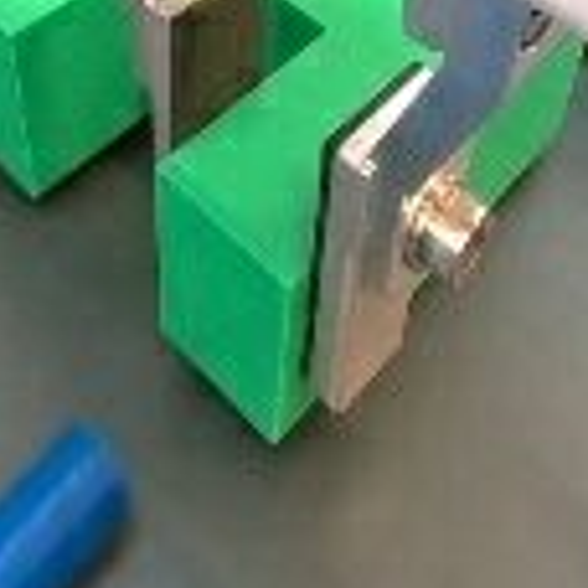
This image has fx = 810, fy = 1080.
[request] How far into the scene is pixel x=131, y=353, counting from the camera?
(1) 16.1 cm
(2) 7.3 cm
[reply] 1
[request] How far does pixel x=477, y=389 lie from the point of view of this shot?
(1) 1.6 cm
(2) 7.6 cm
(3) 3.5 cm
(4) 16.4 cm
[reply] 4
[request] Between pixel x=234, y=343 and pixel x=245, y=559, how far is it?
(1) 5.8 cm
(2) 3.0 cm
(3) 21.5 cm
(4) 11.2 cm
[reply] 2
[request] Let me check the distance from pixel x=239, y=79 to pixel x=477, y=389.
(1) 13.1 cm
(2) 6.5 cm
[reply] 2
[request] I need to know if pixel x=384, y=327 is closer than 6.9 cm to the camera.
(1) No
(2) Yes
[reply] 1
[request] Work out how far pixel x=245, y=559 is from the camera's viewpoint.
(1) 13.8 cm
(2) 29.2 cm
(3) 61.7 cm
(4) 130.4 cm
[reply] 1
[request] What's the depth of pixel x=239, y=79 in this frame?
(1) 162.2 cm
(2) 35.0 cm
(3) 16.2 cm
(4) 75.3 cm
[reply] 3
